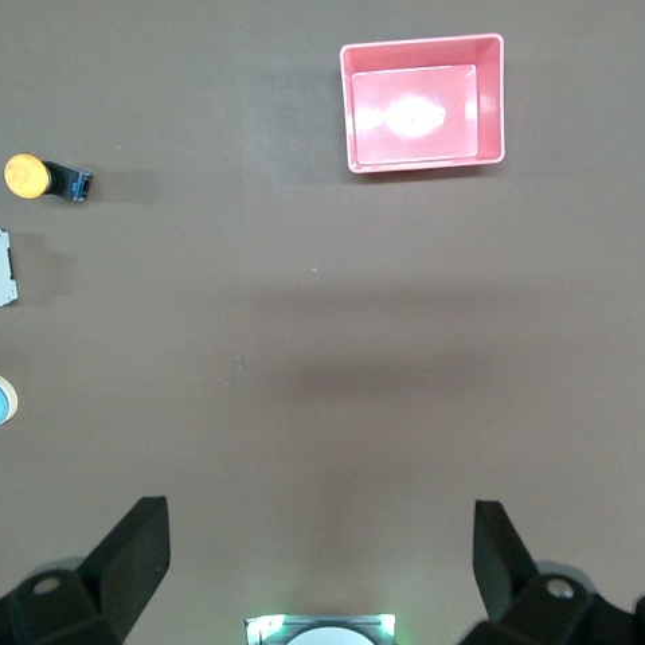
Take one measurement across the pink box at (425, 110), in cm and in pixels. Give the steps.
Physical span ≈ 12.2 cm
Edge pixels: (420, 39), (430, 167)
Apparent span = sqrt((430 - 420)^2 + (167 - 39)^2) = 128 px
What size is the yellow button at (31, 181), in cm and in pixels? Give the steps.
Physical span ≈ 4.1 cm
Edge pixels: (10, 160), (43, 193)
Apparent span = sqrt((43 - 10)^2 + (193 - 160)^2) = 47 px
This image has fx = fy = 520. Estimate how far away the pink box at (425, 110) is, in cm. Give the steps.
Distance from the camera = focal length * physical span / apparent span = 520 * 12.2 / 128 = 49.6 cm
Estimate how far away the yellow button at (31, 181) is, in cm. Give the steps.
Distance from the camera = focal length * physical span / apparent span = 520 * 4.1 / 47 = 45.4 cm
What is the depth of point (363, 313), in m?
0.583
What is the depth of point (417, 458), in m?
0.627
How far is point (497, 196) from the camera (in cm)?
55.4
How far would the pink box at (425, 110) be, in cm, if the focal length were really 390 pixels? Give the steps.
Distance from the camera = focal length * physical span / apparent span = 390 * 12.2 / 128 = 37.2 cm
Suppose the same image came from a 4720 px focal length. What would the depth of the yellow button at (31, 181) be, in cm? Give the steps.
Distance from the camera = focal length * physical span / apparent span = 4720 * 4.1 / 47 = 411.7 cm
